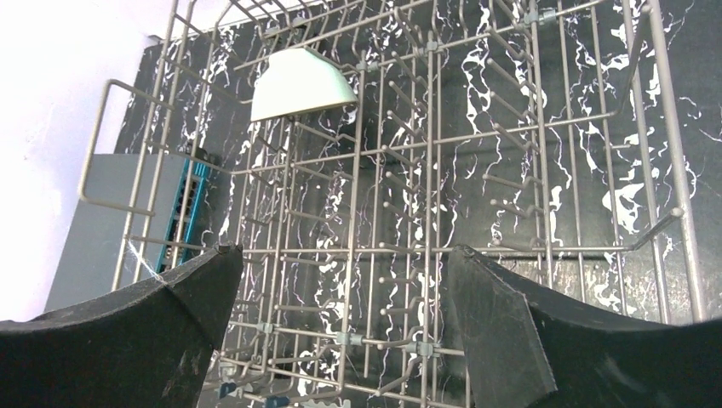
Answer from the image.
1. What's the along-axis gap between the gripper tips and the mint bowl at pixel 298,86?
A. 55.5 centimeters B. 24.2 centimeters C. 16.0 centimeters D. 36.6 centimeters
B
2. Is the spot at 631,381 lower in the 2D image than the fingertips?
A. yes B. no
A
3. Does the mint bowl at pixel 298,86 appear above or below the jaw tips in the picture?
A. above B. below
A
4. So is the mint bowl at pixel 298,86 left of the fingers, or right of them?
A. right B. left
B
